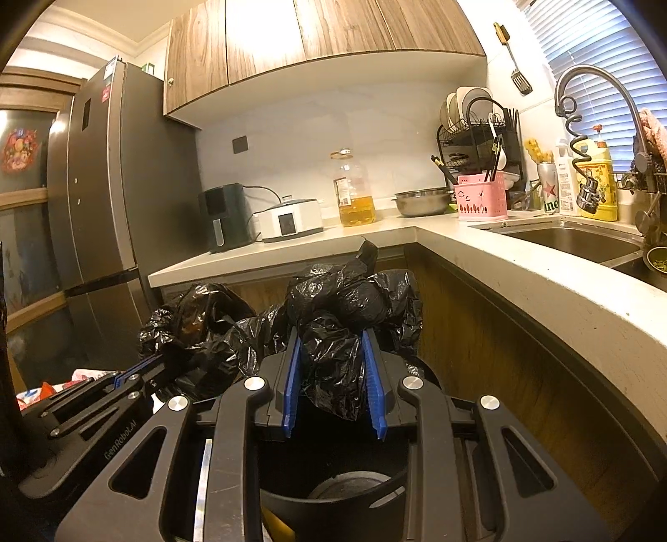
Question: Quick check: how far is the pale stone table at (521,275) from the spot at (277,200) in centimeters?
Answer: Around 121.9 centimeters.

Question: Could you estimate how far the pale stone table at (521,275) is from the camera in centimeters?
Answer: Somewhere near 21.6 centimeters.

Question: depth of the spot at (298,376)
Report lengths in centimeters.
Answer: Its depth is about 9.5 centimeters.

